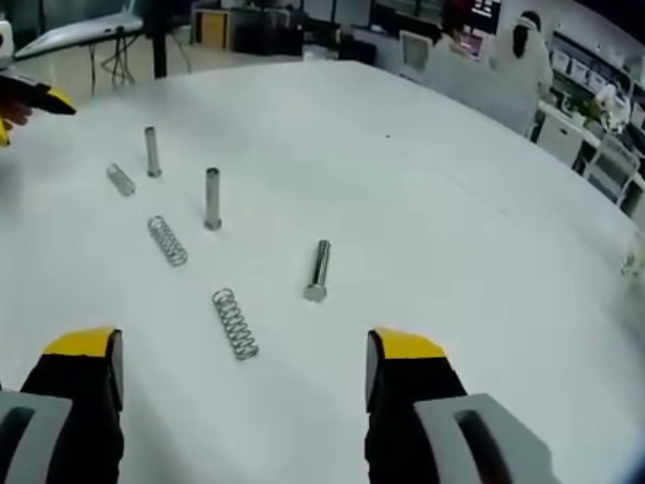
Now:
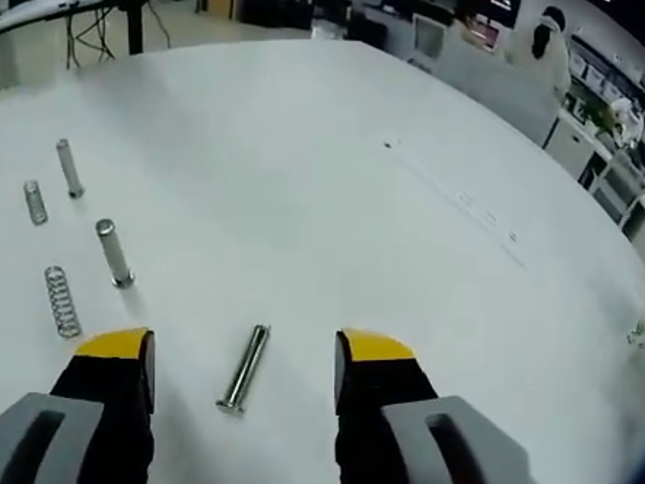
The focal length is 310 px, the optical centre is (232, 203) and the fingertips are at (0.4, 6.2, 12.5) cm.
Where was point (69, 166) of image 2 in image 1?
[152, 150]
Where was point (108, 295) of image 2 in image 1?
[202, 234]
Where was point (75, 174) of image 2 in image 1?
[155, 157]
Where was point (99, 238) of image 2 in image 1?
[206, 181]
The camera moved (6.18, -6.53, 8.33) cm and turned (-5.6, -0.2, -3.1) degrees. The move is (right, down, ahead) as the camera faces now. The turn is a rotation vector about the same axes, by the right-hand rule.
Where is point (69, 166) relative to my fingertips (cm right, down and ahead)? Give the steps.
Same point in image 1: (152, 150)
Lens distortion: too large to triangulate
Depth by eye ≈ 24.2 cm
Right of the camera ≈ -14.2 cm
Down from the camera ≈ -3.1 cm
From the fingertips = (right, down, depth) − fingertips = (-14.2, -3.1, 24.2) − (0.4, 6.2, 12.5) = (-14.6, -9.3, 11.7) cm
Between the fingers? no
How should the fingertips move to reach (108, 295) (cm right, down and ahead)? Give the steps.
Same point in image 1: (202, 234)
Lens distortion: too large to triangulate
Depth by eye ≈ 20.0 cm
Right of the camera ≈ -8.8 cm
Down from the camera ≈ 6.5 cm
From the fingertips = (right, down, depth) − fingertips = (-8.8, 6.5, 20.0) − (0.4, 6.2, 12.5) = (-9.2, 0.3, 7.5) cm
Between the fingers? no
